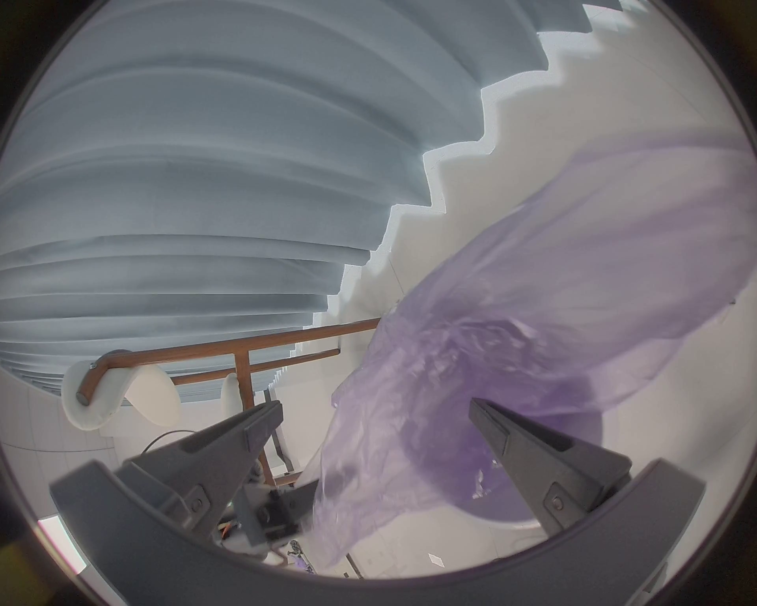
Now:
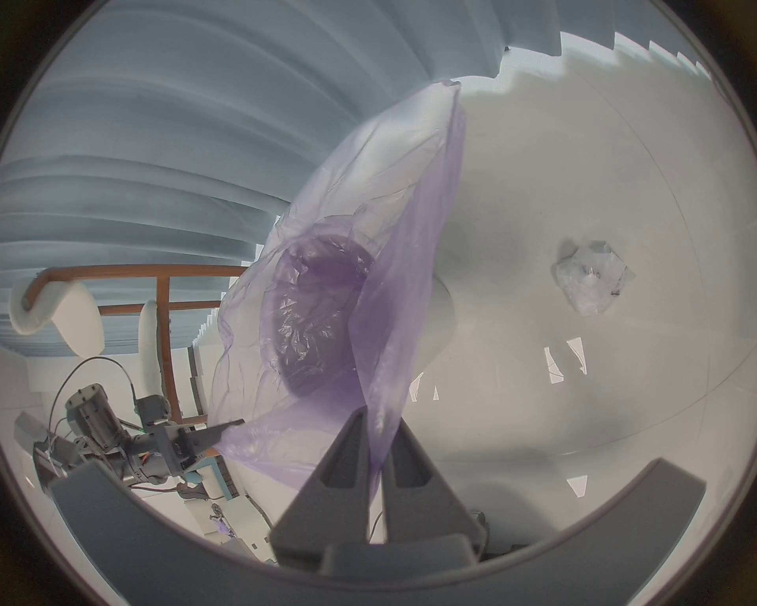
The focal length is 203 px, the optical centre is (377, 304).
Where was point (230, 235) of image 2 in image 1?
[301, 291]
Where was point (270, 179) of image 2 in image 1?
[336, 229]
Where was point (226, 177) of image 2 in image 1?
[290, 236]
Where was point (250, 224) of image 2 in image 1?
[319, 277]
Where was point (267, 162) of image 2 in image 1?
[330, 211]
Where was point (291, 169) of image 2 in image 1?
[356, 214]
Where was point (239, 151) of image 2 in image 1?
[298, 205]
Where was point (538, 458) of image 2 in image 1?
out of view
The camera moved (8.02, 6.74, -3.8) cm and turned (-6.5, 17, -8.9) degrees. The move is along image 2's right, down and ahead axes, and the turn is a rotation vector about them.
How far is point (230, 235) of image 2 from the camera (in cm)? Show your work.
Same point in image 1: (301, 291)
Lens distortion: too large to triangulate
Depth ≈ 55.7 cm
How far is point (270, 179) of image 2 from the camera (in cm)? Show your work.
Same point in image 1: (336, 229)
Lens distortion: too large to triangulate
Depth ≈ 42.2 cm
